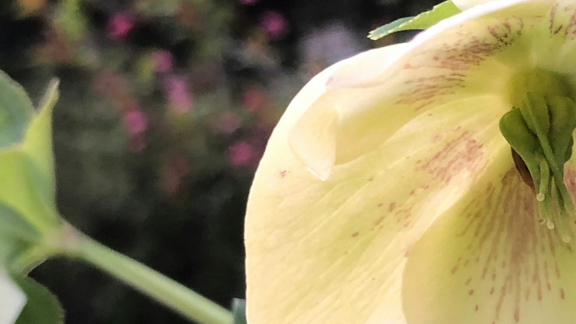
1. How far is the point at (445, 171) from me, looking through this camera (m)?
The point at (445, 171) sits about 0.13 meters away.
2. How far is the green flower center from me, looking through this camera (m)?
The green flower center sits about 0.12 meters away.
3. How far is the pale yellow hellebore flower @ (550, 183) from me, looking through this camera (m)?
The pale yellow hellebore flower @ (550, 183) sits about 0.12 meters away.
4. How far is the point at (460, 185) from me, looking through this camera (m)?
The point at (460, 185) sits about 0.13 meters away.
